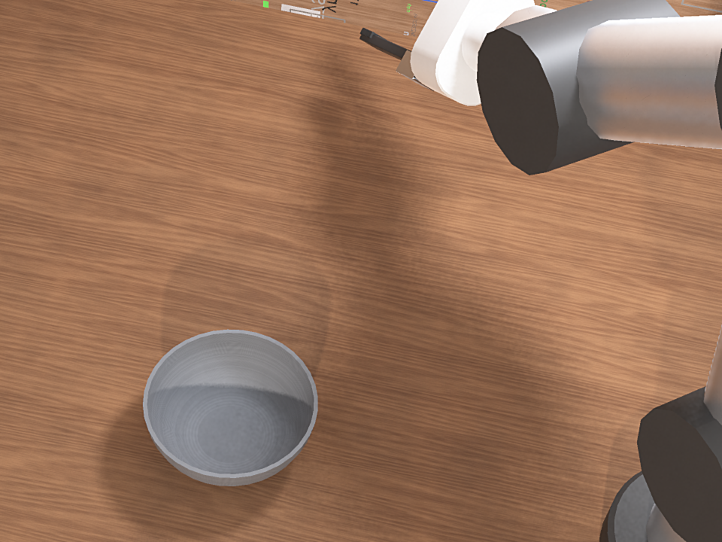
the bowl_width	13 cm
